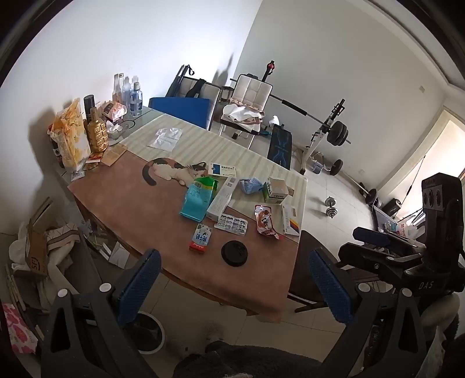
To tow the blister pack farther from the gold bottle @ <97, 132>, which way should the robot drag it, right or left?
right
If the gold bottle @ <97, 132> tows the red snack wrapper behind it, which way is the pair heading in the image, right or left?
left
